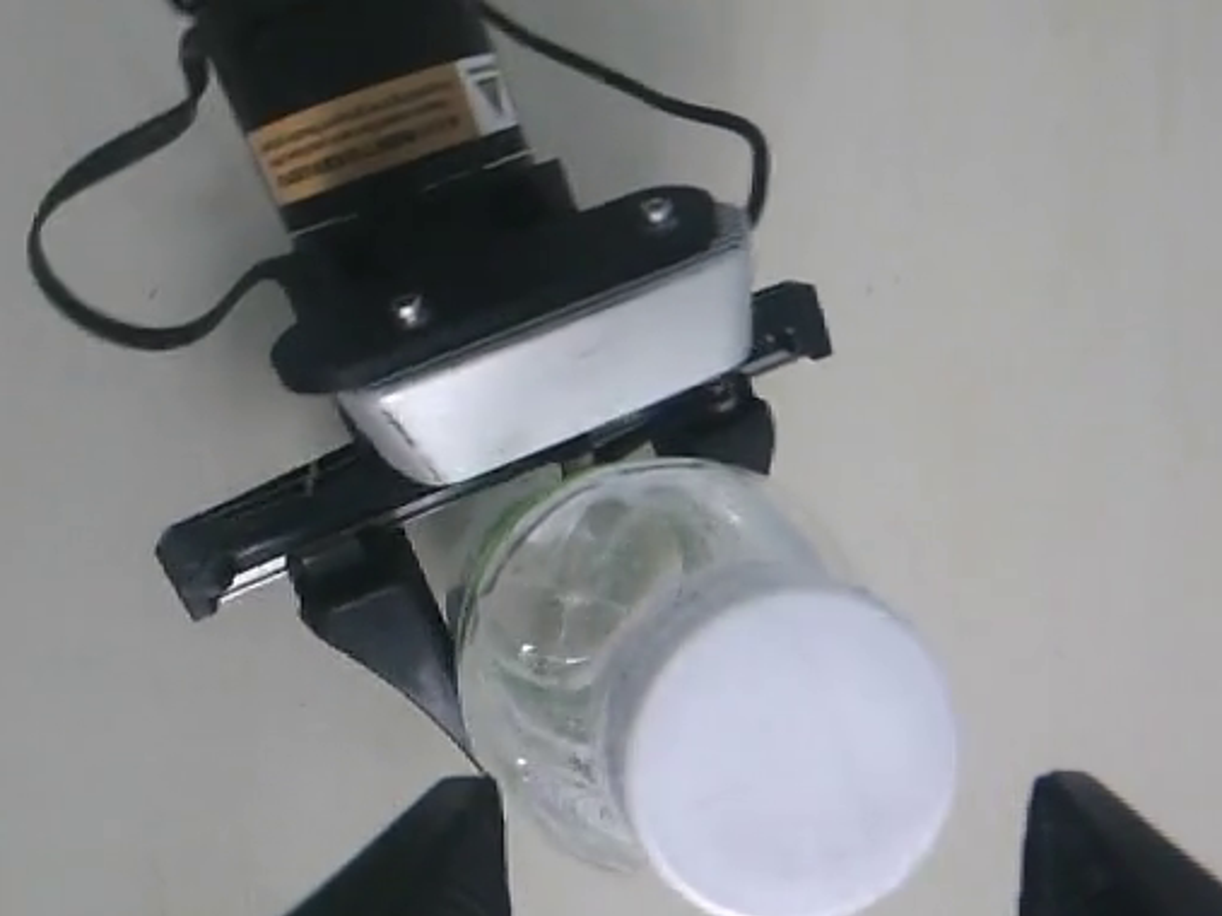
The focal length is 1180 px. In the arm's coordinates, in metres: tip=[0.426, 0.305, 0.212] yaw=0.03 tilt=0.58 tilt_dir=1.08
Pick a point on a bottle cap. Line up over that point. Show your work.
Bottle cap: at (784, 758)
Where the gripper would land: (745, 858)
Offset right in the picture ≈ 0.003 m
Offset up in the picture ≈ 0.011 m
Picture right, in the arm's axes = (cos(yaw), sin(yaw)) = (cos(0.03), sin(0.03)) = (1.000, 0.030)
Picture up, in the arm's axes = (-sin(yaw), cos(yaw)) = (-0.030, 1.000)
Move = offset right · picture right + offset up · picture up = 0.003 · (1.000, 0.030) + 0.011 · (-0.030, 1.000) = (0.003, 0.011) m
Target = tip + move = (0.426, 0.305) + (0.003, 0.011) = (0.429, 0.316) m
Distance to move = √(0.003² + 0.011²) = 0.011 m
Lined up before moving (within 0.02 m)? 0.011 < 0.02, so yes
